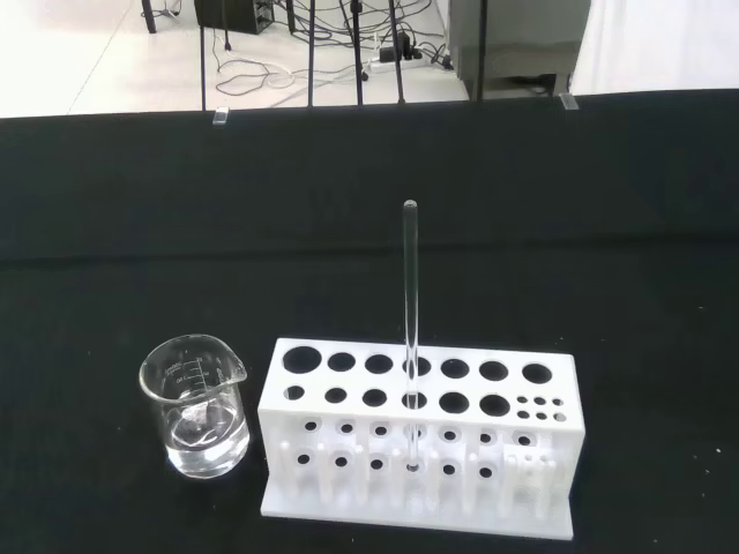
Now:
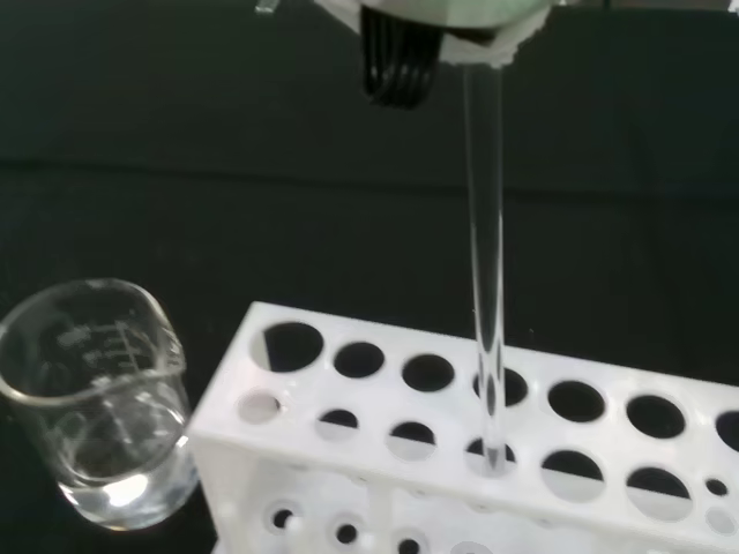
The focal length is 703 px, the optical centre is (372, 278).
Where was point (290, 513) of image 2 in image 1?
[307, 456]
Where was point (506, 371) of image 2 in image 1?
[419, 358]
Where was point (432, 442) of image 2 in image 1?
[385, 397]
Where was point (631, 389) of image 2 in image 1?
[482, 359]
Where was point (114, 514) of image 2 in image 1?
[206, 466]
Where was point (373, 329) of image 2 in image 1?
[347, 345]
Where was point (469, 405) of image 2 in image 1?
[401, 377]
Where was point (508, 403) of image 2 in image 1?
[420, 374]
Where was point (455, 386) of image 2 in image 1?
[393, 369]
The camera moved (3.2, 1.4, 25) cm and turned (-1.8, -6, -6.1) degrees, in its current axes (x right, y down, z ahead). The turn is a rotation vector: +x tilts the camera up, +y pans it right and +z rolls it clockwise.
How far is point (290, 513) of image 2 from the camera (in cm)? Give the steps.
Match in image 1: (307, 456)
Lens distortion: small
Without the rotation = (307, 456) rotated by (1.8, 6, 6.1) degrees = (364, 428)
Shift in y = 428 - 513 = -85 px
Pixels from centre = 428 - 278 = 150 px
Depth = (focal length * move down - pixels from centre * move ahead) / shift = (703 * 1.4 - 150 * 25) / (-85) = (984.2 - 3750) / (-85) = -2765.8 / (-85) = 32.5 cm
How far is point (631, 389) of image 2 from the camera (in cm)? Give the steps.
Match in image 1: (482, 359)
Lens distortion: small
Without the rotation = (482, 359) rotated by (1.8, 6, 6.1) degrees = (550, 354)
Shift in x = 550 - 631 = -81 px
Pixels from centre = 550 - 372 = 178 px
Depth = (focal length * move right - pixels from centre * move ahead) / shift = (703 * 3.2 - 178 * 25) / (-81) = (2249.6 - 4450) / (-81) = -2200.4 / (-81) = 27.2 cm
